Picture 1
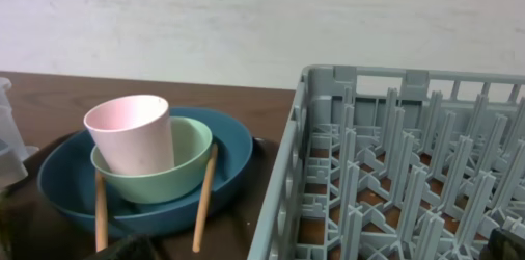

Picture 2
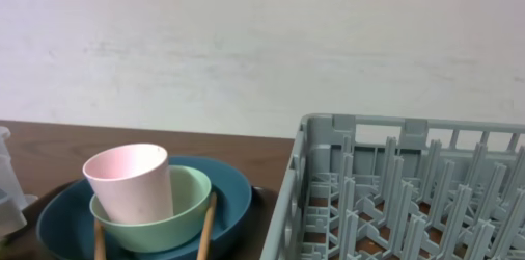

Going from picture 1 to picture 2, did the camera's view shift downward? no
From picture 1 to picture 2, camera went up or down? up
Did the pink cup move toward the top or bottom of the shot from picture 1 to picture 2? bottom
